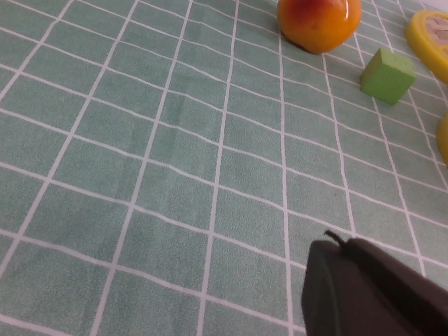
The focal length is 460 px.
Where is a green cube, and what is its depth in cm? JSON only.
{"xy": [389, 76], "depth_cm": 44.0}
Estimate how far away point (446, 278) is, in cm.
30.7
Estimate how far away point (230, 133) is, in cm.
34.0
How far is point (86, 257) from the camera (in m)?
0.228
